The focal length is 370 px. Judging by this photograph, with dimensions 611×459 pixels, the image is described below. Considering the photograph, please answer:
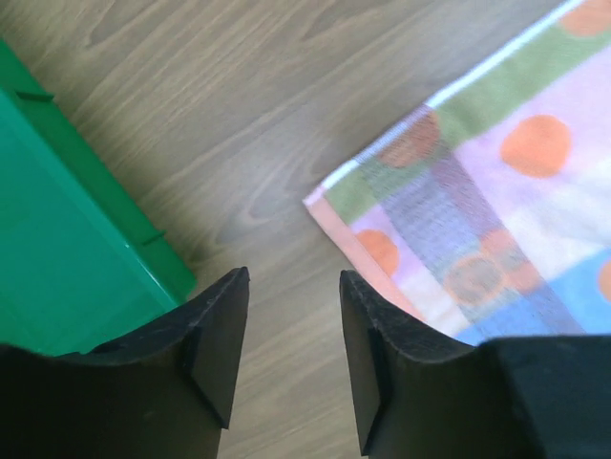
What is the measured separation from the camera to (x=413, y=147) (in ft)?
0.845

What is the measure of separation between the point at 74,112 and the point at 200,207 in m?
0.118

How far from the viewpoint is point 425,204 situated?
0.871 feet

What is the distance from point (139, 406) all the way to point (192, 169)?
0.793 feet

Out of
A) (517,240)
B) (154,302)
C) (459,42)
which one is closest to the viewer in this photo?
(459,42)

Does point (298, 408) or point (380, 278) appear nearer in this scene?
point (380, 278)

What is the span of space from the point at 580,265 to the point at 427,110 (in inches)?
6.13

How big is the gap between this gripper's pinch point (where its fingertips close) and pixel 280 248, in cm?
13.7

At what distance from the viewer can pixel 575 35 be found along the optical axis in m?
0.231

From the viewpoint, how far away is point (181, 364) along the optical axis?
7.2cm

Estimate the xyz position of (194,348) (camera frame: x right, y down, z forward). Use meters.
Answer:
(-0.024, 0.024, 0.080)

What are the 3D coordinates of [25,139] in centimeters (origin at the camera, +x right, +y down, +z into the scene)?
(-17.0, -5.7, 22.1)

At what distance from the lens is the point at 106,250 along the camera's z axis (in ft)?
0.985

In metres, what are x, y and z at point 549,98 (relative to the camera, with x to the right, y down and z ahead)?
(0.157, -0.088, 0.241)

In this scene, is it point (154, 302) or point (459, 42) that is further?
point (154, 302)

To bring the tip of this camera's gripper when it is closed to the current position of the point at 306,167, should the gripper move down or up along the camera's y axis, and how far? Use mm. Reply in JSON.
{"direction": "up", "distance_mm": 64}

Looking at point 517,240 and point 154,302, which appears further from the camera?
point 154,302

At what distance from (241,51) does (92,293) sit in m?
0.228

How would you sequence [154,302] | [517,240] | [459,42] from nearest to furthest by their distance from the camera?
[459,42] < [517,240] < [154,302]

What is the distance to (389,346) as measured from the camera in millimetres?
74

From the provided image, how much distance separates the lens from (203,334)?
0.282 feet

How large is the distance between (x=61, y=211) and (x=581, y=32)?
0.389 metres

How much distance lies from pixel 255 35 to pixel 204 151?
87 millimetres

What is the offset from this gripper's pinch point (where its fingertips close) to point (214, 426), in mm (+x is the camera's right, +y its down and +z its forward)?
(-18, 33, -54)

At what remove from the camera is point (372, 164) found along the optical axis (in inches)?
10.37

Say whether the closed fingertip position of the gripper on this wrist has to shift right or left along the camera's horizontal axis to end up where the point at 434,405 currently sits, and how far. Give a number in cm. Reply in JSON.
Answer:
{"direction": "right", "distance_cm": 2.2}

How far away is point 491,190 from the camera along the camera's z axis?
0.259m
